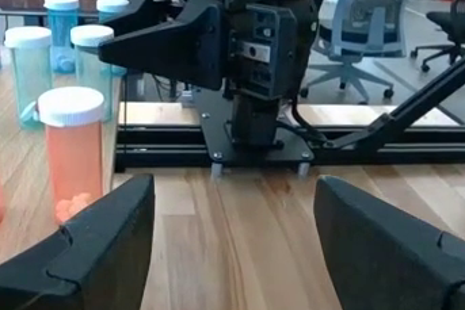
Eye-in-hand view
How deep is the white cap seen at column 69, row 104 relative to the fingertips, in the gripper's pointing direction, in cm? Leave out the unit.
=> 7.0
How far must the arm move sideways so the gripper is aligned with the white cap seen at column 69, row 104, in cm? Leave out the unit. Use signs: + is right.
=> -6.4
